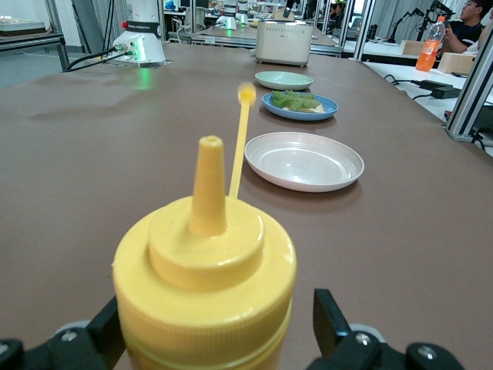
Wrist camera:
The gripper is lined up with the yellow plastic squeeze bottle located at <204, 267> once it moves 0.002 meters to the left and 0.047 meters up.
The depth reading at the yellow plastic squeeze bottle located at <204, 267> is 0.081 meters.
